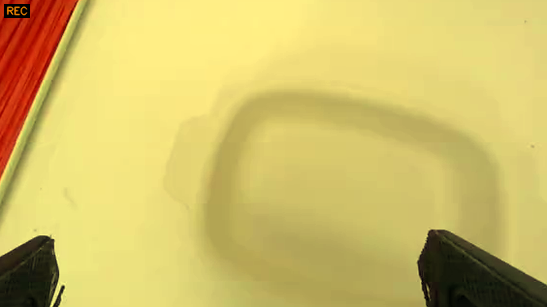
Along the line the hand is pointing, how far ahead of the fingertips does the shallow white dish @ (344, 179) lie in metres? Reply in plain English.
Measured along the approach axis, the fingertips are short of the shallow white dish @ (344, 179) by 0.160 m.
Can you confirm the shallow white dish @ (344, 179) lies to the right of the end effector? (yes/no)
yes
